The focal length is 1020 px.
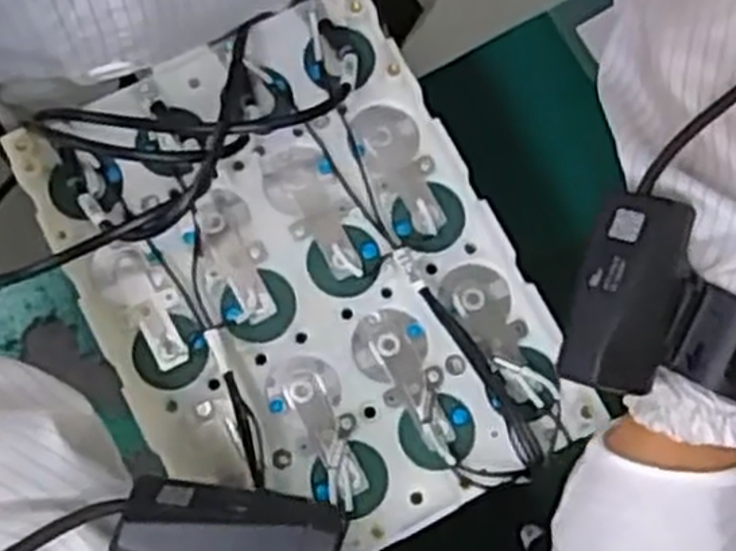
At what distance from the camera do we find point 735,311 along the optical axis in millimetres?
361

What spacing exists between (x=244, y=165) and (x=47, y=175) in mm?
86

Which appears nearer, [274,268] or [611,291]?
[611,291]

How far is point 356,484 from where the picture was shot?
1.420 ft

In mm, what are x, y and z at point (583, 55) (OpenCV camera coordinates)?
(133, -136, 627)

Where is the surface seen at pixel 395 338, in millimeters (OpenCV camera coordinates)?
(12, 28, 444)

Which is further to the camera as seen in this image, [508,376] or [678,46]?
[508,376]

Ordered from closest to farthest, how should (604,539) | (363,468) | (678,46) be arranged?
1. (678,46)
2. (604,539)
3. (363,468)

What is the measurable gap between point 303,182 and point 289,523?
0.599 ft

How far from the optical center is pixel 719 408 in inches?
14.44

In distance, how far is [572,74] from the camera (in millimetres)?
623

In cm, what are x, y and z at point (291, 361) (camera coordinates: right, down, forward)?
(-3.3, 3.8, 44.6)

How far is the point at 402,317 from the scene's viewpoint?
450 mm

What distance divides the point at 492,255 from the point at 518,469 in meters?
0.095

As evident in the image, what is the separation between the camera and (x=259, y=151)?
46.4 cm

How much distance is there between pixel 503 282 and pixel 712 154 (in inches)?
4.92

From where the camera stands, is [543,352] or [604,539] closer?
[604,539]

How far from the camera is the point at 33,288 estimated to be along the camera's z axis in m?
0.596

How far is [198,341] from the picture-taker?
44.6 centimetres

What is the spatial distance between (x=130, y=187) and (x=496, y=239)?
16.6cm

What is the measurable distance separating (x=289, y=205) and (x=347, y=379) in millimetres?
82

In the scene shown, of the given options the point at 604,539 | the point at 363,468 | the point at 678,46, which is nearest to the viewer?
the point at 678,46

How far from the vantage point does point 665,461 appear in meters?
0.378
